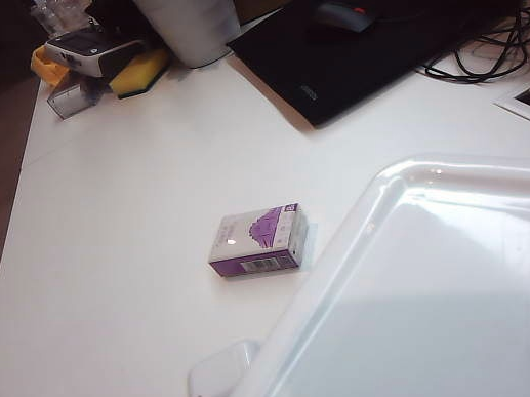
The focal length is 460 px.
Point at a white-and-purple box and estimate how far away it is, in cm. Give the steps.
Location: (255, 241)
Opposite edges: (212, 247), (305, 233)
Apparent size = sqrt((305 - 212)^2 + (247 - 233)^2) = 94 px
Real size ≈ 8.0 cm
Distance = focal length * real size / apparent size = 460 * 8.0 / 94 = 39.1 cm
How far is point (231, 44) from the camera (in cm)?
74.7
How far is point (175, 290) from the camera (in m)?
0.42
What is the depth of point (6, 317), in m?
0.49
